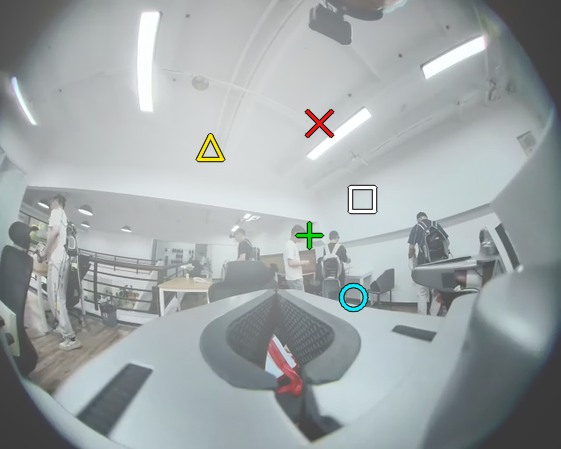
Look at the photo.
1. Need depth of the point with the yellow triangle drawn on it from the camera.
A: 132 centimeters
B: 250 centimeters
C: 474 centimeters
B
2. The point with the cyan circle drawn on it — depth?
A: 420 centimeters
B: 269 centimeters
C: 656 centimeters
B
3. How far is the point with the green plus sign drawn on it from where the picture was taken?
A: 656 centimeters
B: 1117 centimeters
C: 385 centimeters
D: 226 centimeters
C
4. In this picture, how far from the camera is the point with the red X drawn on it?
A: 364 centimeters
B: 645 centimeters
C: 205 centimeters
C
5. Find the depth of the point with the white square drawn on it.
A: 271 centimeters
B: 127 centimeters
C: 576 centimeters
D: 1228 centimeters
A
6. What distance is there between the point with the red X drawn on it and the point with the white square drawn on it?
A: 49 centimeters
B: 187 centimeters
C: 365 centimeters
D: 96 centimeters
B
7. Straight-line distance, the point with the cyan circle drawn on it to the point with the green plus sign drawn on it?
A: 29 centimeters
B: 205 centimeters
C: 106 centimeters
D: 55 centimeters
B
